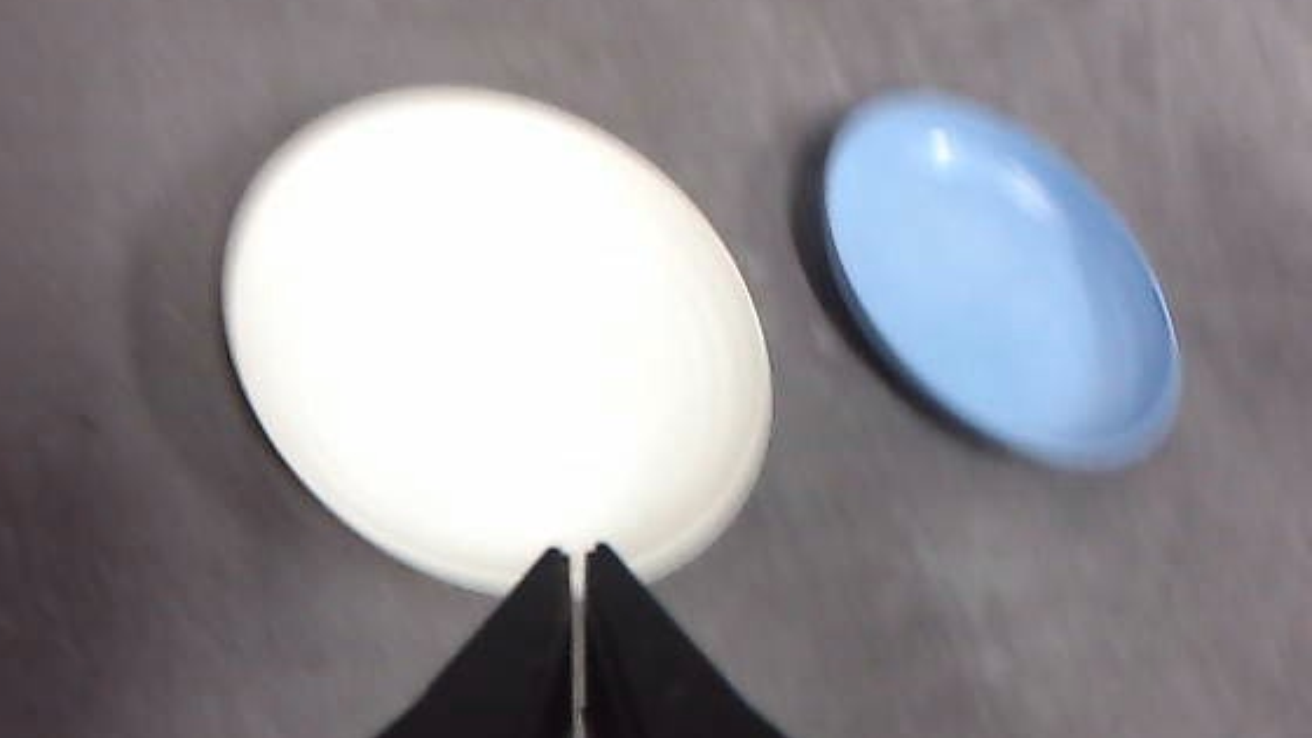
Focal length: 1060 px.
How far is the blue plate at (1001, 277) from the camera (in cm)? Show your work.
Actual size ~ 20.6 cm
Opposite edges: (827, 147), (1171, 423)
Size in the image = sqrt((1171 - 827)**2 + (423 - 147)**2) = 441 px
Distance = focal length * actual size / size in the image = 1060 * 20.6 / 441 = 49.5 cm
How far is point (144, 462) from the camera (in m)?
0.33
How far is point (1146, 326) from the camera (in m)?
0.54
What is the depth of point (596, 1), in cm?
52.1
